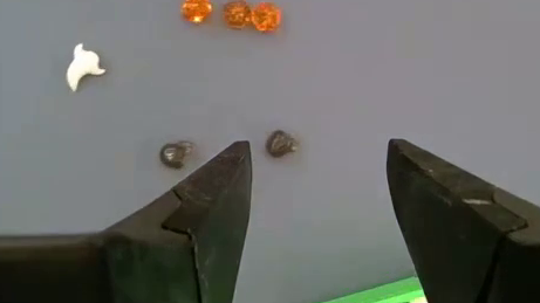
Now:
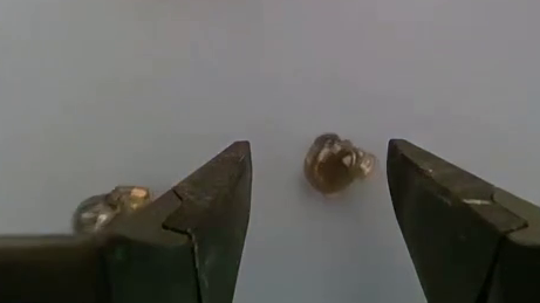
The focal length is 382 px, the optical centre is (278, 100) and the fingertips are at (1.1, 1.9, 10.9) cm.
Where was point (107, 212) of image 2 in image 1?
[178, 153]
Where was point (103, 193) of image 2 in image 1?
[173, 143]
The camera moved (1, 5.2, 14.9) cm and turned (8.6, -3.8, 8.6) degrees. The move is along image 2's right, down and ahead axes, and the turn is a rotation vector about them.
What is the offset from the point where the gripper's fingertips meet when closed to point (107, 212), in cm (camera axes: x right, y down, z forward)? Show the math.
Same point in image 1: (178, 153)
Lens distortion: small
Without the rotation = (178, 153) rotated by (-8.6, 3.8, -8.6) degrees = (215, 225)
Shift in x = 215 - 107 = 108 px
Pixels from centre = 215 - 278 = -63 px
Depth = (focal length · move right - pixels from centre · move ahead) / shift = (382 · 1 - (-63) · 14.9) / 108 = (382 - (-938.7)) / 108 = 1320.7 / 108 = 12.2 cm
Right of the camera = (x - centre x) · depth / focal length = (107 - 278) · 12.2 / 382 = -5.5 cm
Down from the camera = (y - centre y) · depth / focal length = (212 - 100) · 12.2 / 382 = 3.6 cm
Offset = (right, down, depth) - fingertips = (-5.5, 3.6, 12.2) - (1.1, 1.9, 10.9) = (-6.6, 1.7, 1.3) cm
Is that point where the fingertips would close? no
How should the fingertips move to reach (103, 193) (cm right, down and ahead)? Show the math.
Same point in image 1: (173, 143)
Lens distortion: small
Without the rotation = (173, 143) rotated by (-8.6, 3.8, -8.6) degrees = (209, 215)
Shift in x = 209 - 103 = 106 px
Pixels from centre = 209 - 278 = -69 px
Depth = (focal length · move right - pixels from centre · move ahead) / shift = (382 · 1 - (-69) · 14.9) / 106 = (382 - (-1028.1)) / 106 = 1410.1 / 106 = 13.3 cm
Right of the camera = (x - centre x) · depth / focal length = (103 - 278) · 13.3 / 382 = -6.1 cm
Down from the camera = (y - centre y) · depth / focal length = (193 - 100) · 13.3 / 382 = 3.2 cm
Offset = (right, down, depth) - fingertips = (-6.1, 3.2, 13.3) - (1.1, 1.9, 10.9) = (-7.2, 1.3, 2.4) cm
Is that point where the fingertips would close? no
